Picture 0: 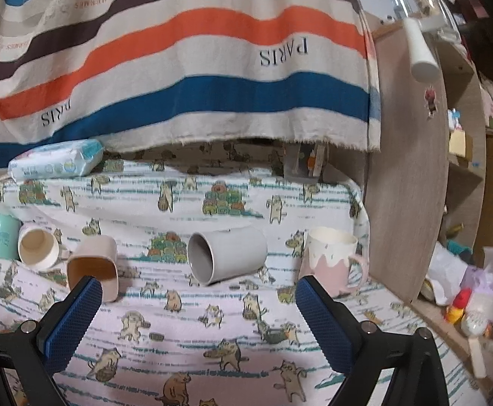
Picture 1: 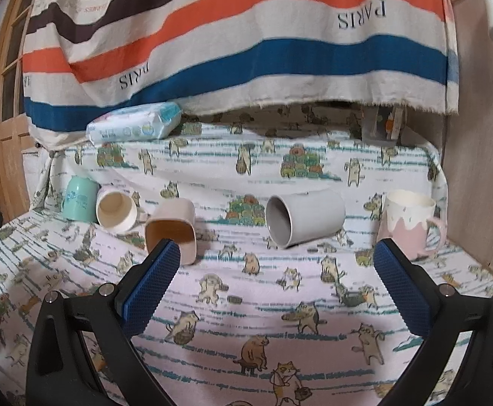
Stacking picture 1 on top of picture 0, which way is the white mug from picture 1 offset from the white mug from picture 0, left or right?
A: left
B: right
B
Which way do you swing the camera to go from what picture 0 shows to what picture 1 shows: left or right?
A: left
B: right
A
